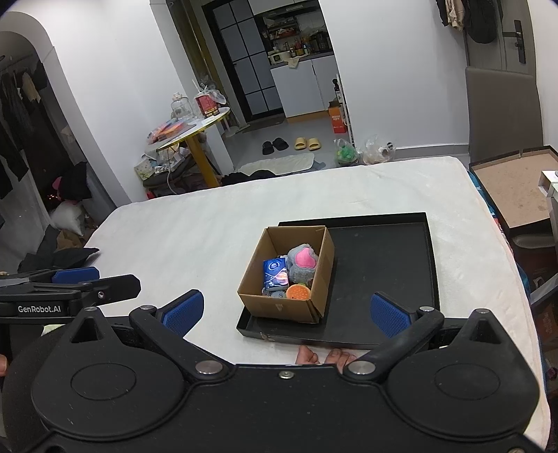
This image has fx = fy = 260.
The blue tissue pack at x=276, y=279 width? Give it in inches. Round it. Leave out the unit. 2
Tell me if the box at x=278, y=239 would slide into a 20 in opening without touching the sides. yes
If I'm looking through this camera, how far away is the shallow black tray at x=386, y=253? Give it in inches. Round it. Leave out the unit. 21
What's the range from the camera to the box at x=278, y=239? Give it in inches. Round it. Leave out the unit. 23
